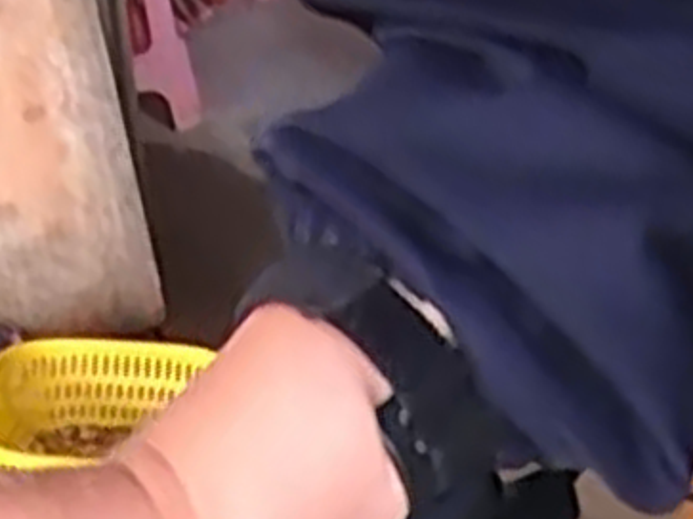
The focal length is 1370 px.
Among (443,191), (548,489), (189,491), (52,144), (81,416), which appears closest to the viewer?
(189,491)

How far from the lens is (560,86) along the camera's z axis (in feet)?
1.06

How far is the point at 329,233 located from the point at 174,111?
2.08m

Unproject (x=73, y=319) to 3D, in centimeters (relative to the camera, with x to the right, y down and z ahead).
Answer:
(-24.2, 5.3, 120.1)

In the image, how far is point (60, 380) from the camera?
1055mm

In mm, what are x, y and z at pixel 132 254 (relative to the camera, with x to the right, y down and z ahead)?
(-192, -4, 1219)

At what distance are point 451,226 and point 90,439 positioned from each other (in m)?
0.77

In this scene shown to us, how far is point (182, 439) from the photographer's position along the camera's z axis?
0.30 metres

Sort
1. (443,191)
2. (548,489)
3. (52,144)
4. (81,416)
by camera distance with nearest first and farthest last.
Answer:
1. (443,191)
2. (548,489)
3. (81,416)
4. (52,144)

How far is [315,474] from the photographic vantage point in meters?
0.30

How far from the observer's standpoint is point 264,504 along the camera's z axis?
29.3 centimetres

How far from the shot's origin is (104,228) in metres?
1.21

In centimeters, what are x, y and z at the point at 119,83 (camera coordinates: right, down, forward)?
(-20.4, -15.9, 121.7)

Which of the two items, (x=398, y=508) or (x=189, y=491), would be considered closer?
(x=189, y=491)

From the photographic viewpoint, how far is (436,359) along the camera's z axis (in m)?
0.33

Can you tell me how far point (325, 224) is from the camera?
34.0cm

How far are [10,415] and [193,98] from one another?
1464 mm

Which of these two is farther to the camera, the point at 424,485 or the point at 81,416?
the point at 81,416

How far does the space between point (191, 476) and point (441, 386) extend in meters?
0.07

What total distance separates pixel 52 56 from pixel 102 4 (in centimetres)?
6.8

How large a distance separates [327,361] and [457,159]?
5.6 cm

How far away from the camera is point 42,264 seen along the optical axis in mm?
1192
